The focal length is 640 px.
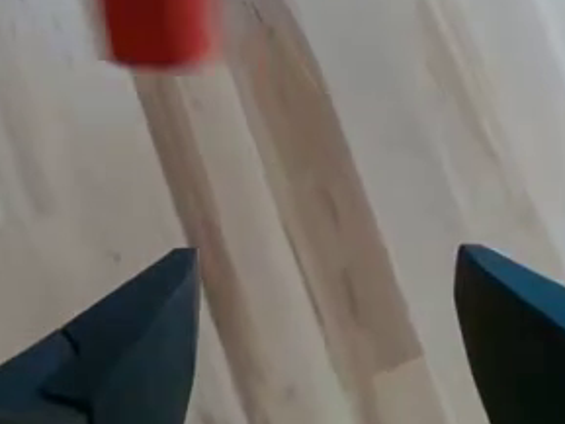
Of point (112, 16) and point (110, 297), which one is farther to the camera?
point (112, 16)

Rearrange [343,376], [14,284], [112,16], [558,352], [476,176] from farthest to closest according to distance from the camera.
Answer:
[476,176] → [343,376] → [14,284] → [112,16] → [558,352]

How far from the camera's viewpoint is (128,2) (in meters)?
0.129

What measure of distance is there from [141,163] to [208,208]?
3.6 centimetres

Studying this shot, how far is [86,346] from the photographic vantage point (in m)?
0.071

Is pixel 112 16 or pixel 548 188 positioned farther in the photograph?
pixel 548 188

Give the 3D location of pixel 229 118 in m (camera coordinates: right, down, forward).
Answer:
(-0.025, -0.044, 0.295)

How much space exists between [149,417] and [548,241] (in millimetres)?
294

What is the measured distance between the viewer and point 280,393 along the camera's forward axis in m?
0.287

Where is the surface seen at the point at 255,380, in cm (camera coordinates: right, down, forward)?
(-1.2, 7.3, 28.5)

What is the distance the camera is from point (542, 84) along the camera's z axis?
34.0 cm

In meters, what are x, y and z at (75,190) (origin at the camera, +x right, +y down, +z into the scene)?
(-0.090, -0.010, 0.275)

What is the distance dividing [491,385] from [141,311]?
0.168 ft

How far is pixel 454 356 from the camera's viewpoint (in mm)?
309

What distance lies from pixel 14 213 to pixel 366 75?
177 millimetres

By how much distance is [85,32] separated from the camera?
0.283 meters

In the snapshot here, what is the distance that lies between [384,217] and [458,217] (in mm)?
40

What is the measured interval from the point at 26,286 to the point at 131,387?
0.213m

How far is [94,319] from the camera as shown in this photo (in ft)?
0.259

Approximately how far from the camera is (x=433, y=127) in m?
0.321

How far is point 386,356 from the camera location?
11.84 inches

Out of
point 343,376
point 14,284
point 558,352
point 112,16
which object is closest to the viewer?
point 558,352

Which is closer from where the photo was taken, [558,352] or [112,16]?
[558,352]
